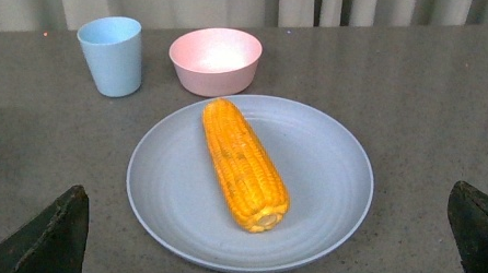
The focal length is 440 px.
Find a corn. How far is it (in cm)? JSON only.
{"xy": [254, 188], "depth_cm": 35.6}
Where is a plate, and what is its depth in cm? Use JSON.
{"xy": [176, 199], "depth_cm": 39.8}
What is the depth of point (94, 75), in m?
0.538
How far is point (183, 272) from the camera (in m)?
0.342
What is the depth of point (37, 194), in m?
0.413
